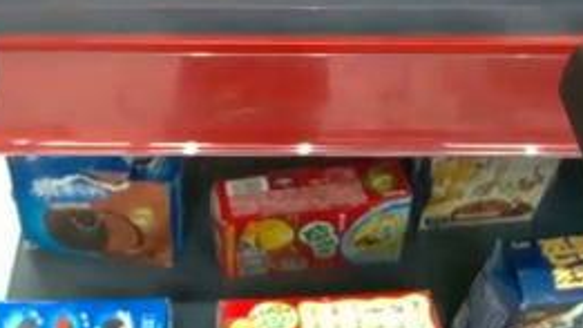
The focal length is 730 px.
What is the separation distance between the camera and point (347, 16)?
0.757 ft

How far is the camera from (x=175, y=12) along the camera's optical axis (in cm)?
22.6

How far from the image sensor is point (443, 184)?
1.969 ft

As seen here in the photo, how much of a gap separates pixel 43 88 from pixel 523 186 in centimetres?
47.3

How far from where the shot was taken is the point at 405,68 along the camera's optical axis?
23.2 cm

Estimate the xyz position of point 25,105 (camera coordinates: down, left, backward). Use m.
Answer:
(-0.019, 0.087, -0.231)

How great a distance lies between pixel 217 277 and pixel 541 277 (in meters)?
0.264

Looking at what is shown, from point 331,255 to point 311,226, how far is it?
4.4 cm

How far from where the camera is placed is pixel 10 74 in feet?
0.738

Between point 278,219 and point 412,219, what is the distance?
12.7 cm

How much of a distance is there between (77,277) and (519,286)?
0.349 metres

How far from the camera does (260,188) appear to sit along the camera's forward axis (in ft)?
1.889

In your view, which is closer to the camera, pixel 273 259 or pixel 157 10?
pixel 157 10

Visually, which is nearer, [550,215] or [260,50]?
[260,50]

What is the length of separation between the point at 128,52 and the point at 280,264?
0.411m

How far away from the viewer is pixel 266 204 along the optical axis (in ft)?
1.866

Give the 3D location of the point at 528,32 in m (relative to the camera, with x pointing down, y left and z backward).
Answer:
(-0.042, -0.075, -0.238)

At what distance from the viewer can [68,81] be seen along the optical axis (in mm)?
227

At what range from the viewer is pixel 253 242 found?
0.587 metres

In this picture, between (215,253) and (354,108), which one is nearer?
(354,108)

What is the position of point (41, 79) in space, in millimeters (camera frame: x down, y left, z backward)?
(-27, 80, -226)
